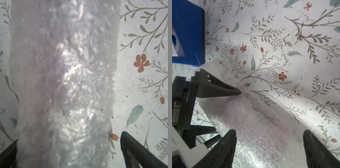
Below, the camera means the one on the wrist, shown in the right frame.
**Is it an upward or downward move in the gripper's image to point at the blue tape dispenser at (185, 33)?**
Up

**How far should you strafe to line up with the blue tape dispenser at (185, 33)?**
Left by 21.2 centimetres

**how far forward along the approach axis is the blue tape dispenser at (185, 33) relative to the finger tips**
19.5 centimetres

